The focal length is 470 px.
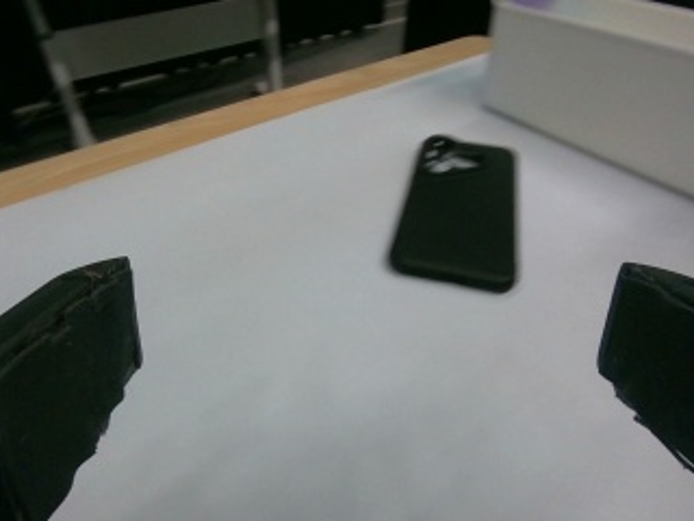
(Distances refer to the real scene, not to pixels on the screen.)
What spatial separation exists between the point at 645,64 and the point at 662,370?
0.339 metres

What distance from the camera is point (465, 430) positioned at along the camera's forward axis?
217mm

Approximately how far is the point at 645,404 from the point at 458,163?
308mm

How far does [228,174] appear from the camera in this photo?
36.9cm

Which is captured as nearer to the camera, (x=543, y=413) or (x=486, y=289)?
(x=543, y=413)

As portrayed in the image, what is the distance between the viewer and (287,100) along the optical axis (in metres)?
0.519

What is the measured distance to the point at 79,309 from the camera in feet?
0.227

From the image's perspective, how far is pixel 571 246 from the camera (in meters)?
0.315

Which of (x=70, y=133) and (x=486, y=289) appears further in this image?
(x=70, y=133)

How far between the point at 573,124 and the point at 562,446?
282mm

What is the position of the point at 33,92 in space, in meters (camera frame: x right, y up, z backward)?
(-1.171, 0.629, -1.694)

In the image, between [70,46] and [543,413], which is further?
[70,46]

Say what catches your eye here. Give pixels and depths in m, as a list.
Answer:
- black phone case (456, 213): 0.321 m

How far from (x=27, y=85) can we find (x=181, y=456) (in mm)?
1978

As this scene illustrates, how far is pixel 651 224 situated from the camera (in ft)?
1.094

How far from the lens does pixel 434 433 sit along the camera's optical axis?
215 millimetres

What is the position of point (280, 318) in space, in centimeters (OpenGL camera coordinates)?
(-3.7, -3.2, -26.2)

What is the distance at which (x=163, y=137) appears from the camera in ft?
1.487
